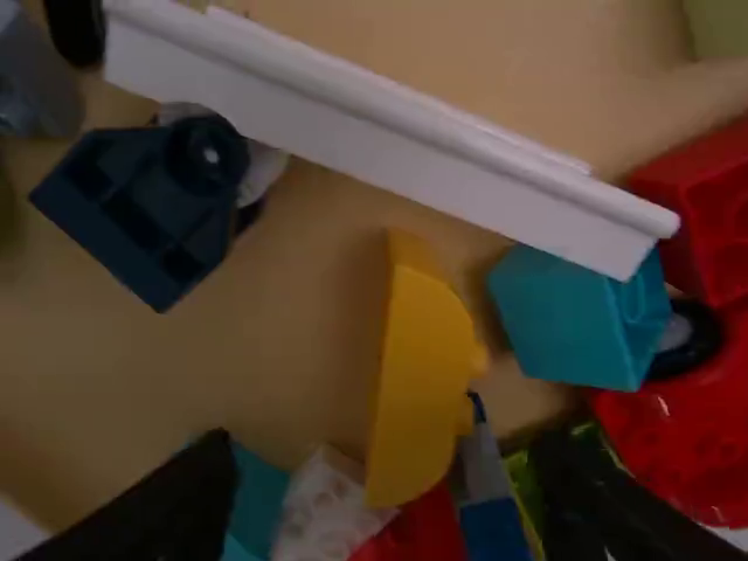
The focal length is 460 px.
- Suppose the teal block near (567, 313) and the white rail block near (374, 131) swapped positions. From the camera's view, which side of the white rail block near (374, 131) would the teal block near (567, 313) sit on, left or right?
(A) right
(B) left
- (B)
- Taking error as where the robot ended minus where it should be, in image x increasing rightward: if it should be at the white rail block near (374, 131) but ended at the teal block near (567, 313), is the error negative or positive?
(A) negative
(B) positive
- (B)
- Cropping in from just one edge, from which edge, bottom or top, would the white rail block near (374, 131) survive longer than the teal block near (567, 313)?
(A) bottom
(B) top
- (A)
